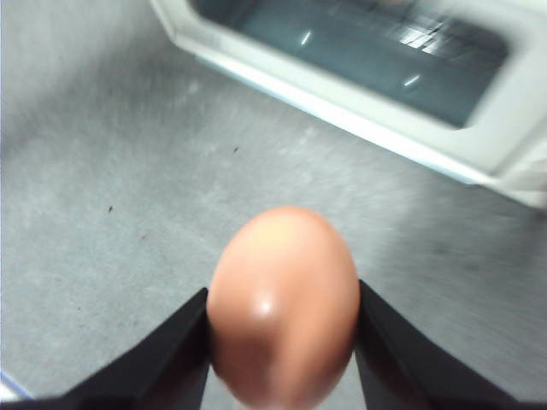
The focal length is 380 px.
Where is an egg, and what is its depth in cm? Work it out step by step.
Location: (284, 296)
Edge pixels: (206, 300), (357, 315)
Apparent span = √((357 − 206)² + (315 − 300)²) = 152 px
Actual span ≈ 4.0 cm
Distance from the camera = focal length × actual span / apparent span = 380 × 4.0 / 152 = 10.0 cm
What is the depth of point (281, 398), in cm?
9.1
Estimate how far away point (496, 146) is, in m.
0.24
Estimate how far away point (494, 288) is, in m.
0.28
